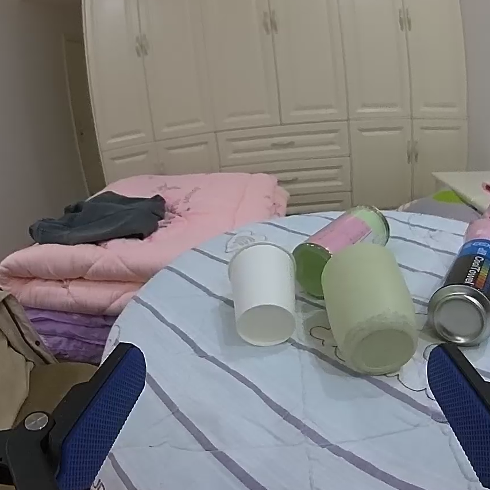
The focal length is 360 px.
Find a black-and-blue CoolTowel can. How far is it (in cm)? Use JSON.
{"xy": [462, 307], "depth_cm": 26.4}
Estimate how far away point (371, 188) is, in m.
2.126
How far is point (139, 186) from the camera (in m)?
1.491
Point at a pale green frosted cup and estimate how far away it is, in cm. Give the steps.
Location: (366, 296)
Endpoints: (329, 319), (411, 300)
Size in the image = sqrt((411 - 329)^2 + (319 - 300)^2) = 84 px
True size: about 6.7 cm
Distance = focal length * true size / size in the image = 360 * 6.7 / 84 = 28.7 cm
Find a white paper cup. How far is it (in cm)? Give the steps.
Location: (261, 270)
Endpoints: (232, 295), (294, 293)
Size in the image = sqrt((294 - 232)^2 + (295 - 293)^2) = 62 px
True size: about 5.5 cm
Distance = focal length * true size / size in the image = 360 * 5.5 / 62 = 31.9 cm
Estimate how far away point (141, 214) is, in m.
1.031
